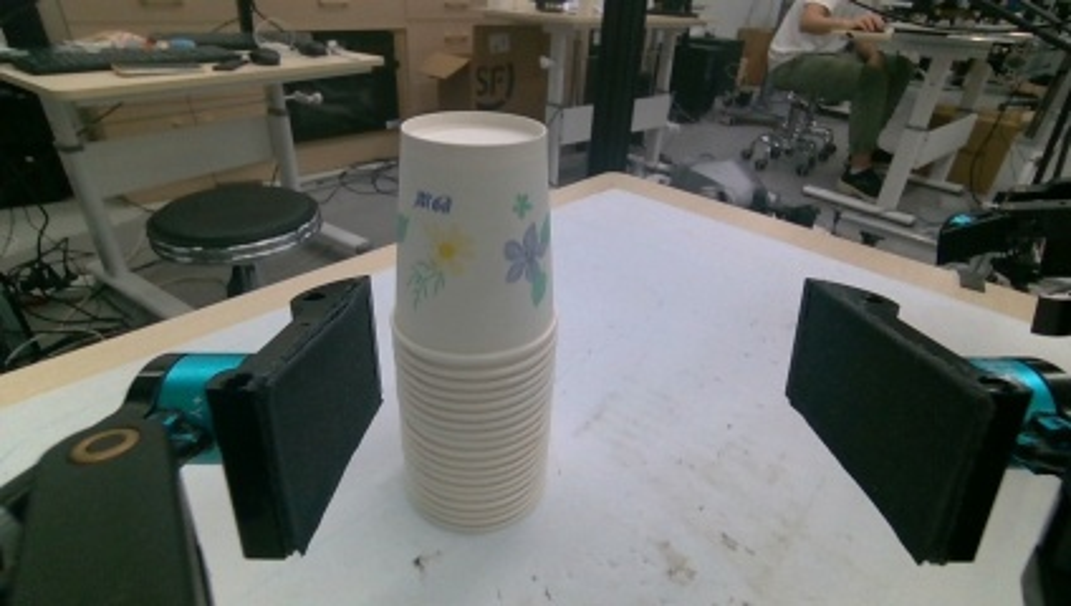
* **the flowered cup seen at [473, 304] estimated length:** 9.3 cm.
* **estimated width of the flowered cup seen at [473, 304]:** 5.6 cm.
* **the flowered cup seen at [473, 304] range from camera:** 20.1 cm.
